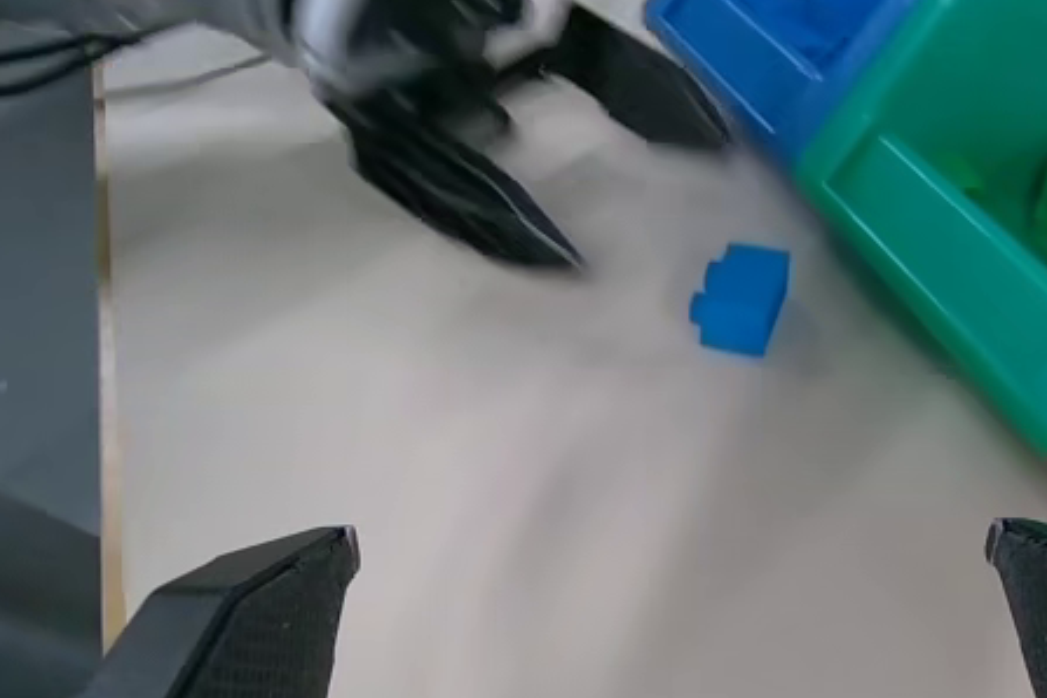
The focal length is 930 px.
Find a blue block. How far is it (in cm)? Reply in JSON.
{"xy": [736, 310], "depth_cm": 25.3}
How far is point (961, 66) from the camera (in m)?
0.246
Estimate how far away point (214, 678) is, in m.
0.066
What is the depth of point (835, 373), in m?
0.258
